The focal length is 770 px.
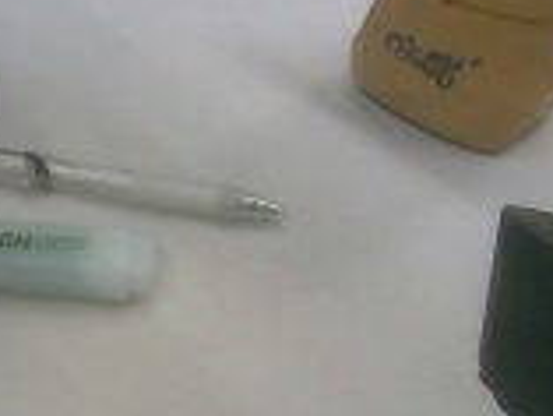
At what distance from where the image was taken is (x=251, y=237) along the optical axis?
262mm

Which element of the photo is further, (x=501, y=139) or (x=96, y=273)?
(x=501, y=139)

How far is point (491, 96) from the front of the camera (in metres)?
0.291

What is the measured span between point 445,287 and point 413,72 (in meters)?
0.089

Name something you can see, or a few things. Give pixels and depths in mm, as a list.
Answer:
- small tan pouch-shaped pot (484, 22): 276 mm

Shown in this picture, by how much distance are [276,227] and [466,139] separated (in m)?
0.087

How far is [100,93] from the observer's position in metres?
0.316

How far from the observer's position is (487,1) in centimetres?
27.1

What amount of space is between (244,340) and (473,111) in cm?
12.9

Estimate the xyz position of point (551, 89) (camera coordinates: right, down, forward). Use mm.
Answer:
(99, -44, 300)

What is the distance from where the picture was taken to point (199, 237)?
10.20 inches

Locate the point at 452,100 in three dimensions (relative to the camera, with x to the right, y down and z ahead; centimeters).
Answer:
(6.4, -4.0, 29.7)

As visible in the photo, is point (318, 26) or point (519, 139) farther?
point (318, 26)

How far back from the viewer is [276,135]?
307 millimetres

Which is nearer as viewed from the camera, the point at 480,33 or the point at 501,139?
the point at 480,33

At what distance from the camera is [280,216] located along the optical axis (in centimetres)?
27.1

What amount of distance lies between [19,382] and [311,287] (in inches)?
3.75

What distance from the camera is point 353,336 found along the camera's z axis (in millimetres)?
236
